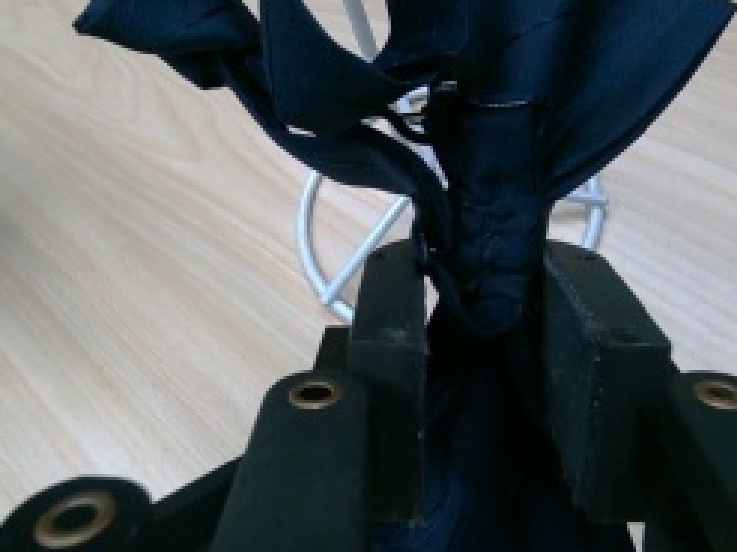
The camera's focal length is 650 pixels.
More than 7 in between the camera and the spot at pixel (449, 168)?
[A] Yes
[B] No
B
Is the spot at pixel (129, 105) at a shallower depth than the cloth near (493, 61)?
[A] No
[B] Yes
A
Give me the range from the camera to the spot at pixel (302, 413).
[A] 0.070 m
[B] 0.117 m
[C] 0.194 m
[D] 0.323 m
A
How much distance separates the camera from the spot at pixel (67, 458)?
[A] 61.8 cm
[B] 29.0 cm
B
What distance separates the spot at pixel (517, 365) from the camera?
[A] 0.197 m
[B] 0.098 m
B
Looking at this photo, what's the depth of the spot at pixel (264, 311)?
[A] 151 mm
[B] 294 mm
B
